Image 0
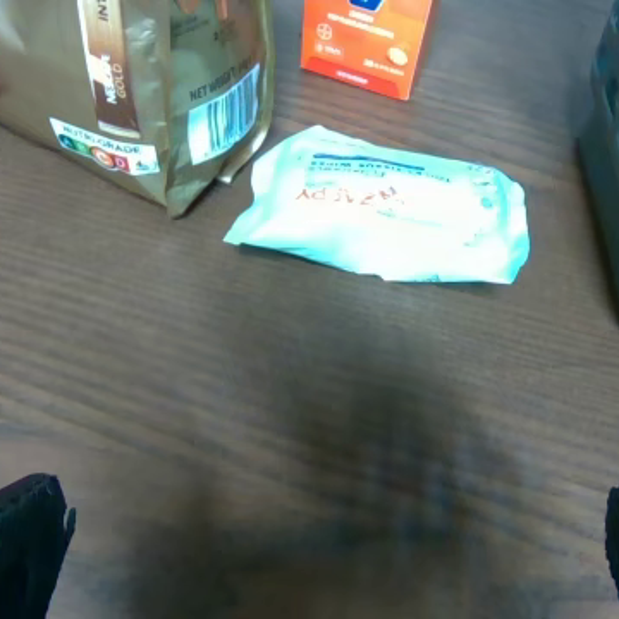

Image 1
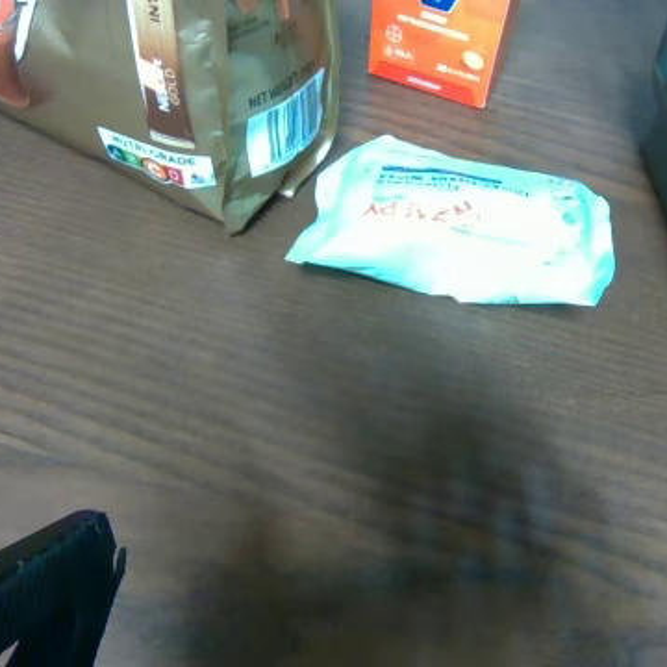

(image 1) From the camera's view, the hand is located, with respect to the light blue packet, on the left.
